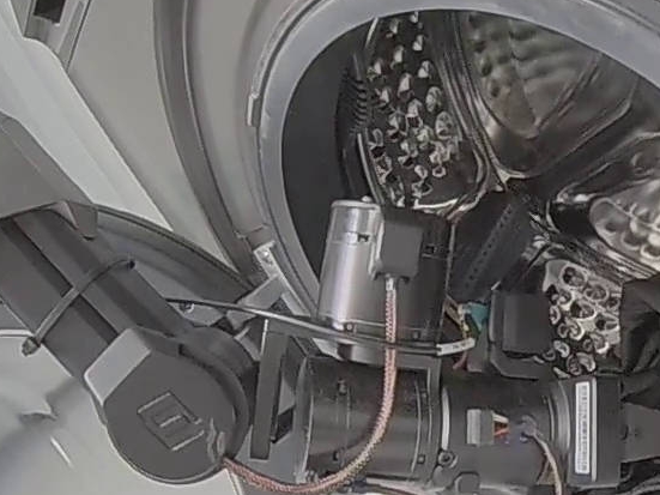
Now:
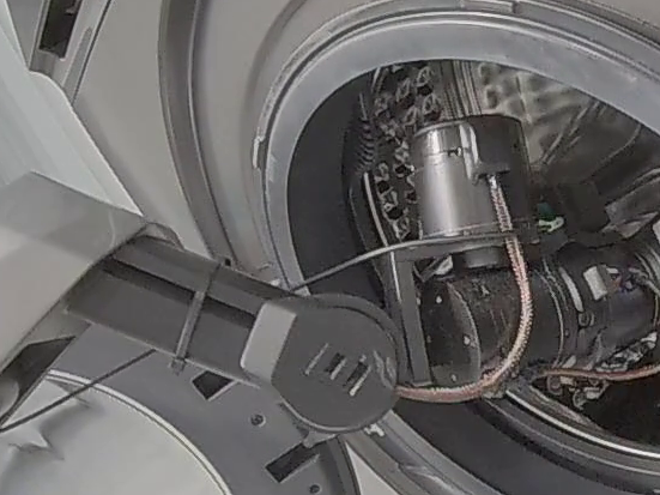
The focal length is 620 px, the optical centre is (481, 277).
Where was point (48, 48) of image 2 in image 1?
[43, 14]
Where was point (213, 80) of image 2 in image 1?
[208, 40]
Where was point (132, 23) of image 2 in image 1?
out of view
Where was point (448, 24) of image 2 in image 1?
out of view
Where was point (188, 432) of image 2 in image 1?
hidden
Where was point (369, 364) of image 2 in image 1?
moved
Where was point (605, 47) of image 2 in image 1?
out of view
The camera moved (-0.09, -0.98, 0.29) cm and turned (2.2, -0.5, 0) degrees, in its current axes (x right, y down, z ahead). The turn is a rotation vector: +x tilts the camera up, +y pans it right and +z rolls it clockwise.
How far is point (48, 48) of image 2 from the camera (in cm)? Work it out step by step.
Match in image 1: (43, 14)
Lens distortion: too large to triangulate
Estimated depth ≈ 35.6 cm
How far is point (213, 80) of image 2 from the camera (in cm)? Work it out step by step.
Match in image 1: (208, 40)
Lens distortion: too large to triangulate
Estimated depth ≈ 29.4 cm
